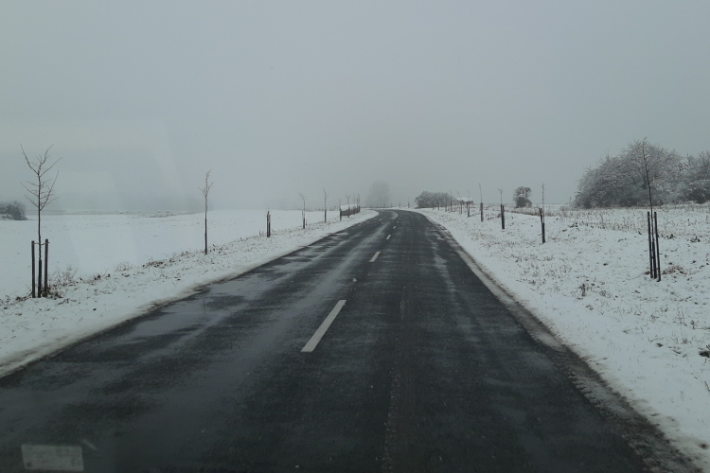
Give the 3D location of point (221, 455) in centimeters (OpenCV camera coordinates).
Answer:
(-101, 167, 297)

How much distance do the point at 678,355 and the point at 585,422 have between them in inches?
102

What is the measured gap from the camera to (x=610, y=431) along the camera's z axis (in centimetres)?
337

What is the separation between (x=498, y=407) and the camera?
379 centimetres

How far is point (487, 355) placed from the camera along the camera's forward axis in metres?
5.22

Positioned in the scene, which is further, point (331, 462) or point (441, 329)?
point (441, 329)

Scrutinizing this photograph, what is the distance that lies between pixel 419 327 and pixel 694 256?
8.14 meters

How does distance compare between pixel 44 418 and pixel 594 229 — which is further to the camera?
pixel 594 229

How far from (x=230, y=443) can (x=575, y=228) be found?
61.0 feet

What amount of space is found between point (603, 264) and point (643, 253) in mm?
1141

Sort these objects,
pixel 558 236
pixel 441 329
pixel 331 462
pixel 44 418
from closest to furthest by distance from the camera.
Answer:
1. pixel 331 462
2. pixel 44 418
3. pixel 441 329
4. pixel 558 236

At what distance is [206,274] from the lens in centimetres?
1149

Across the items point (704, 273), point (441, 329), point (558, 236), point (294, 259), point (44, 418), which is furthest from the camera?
point (558, 236)

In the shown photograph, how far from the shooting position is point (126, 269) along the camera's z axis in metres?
13.4

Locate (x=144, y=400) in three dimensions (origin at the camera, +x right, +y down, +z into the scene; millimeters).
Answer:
(-2096, 1634, 3875)

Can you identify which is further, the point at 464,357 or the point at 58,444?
the point at 464,357

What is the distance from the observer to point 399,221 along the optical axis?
4062 cm

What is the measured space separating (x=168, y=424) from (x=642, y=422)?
4240mm

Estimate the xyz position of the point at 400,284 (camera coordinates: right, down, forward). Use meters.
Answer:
(1.18, 1.23, 10.00)

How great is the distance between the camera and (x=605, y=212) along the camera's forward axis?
3200 centimetres

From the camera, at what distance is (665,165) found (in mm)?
44438

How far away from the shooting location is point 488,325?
6.58 m

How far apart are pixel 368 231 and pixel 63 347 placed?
939 inches
